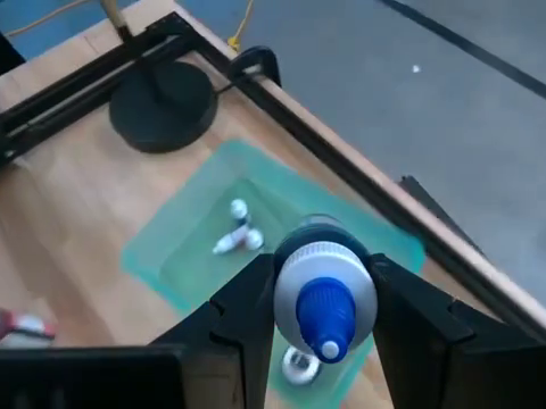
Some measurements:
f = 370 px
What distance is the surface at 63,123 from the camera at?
553 millimeters
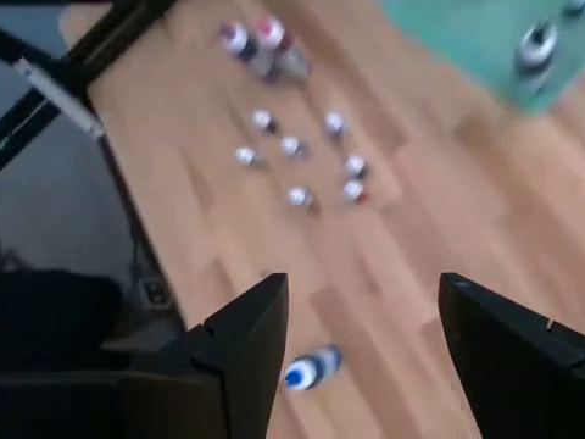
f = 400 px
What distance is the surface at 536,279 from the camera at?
394 millimeters
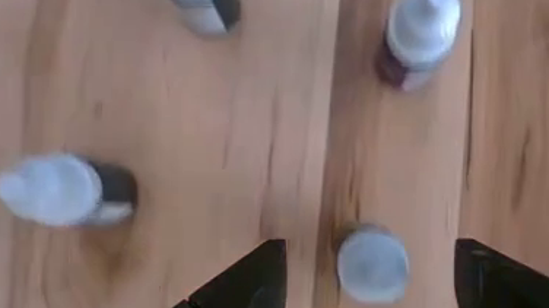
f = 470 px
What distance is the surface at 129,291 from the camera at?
150 millimeters
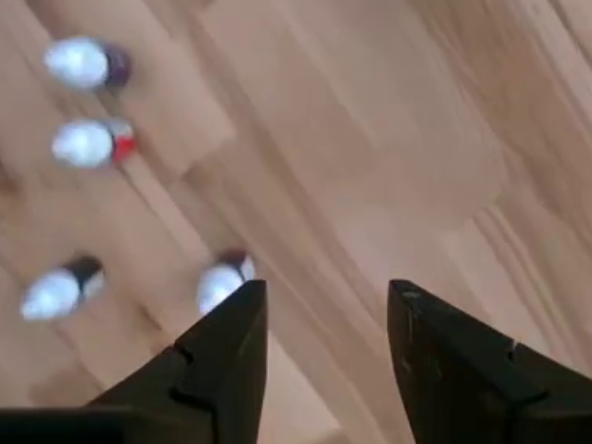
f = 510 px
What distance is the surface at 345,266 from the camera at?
232 millimeters
